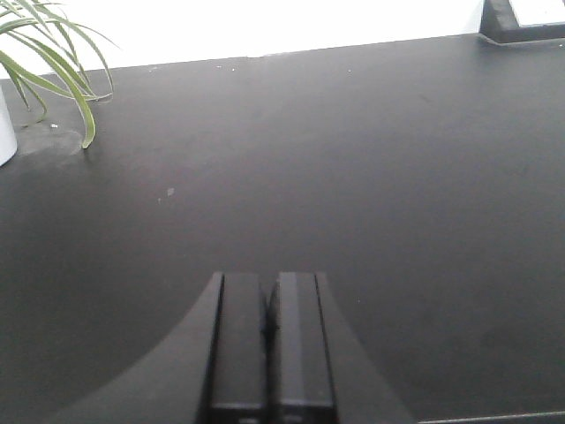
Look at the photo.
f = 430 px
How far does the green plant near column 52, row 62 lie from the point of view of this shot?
57.2 centimeters
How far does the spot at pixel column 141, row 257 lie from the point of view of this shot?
35.8 centimeters
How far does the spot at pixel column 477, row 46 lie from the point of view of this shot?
75.4 centimeters
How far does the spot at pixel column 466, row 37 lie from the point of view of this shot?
81.5 centimeters
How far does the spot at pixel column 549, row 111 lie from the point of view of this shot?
51.4 centimeters
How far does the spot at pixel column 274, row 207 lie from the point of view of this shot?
40.3 centimeters
